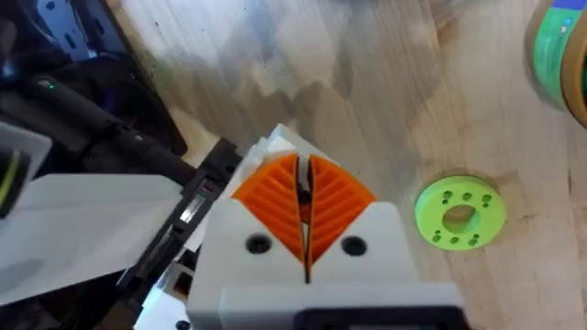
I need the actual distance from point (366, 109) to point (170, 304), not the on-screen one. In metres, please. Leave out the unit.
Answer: 0.247
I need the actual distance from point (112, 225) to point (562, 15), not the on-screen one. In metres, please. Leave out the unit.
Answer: 0.314
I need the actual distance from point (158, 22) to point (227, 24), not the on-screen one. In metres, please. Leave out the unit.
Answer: 0.073
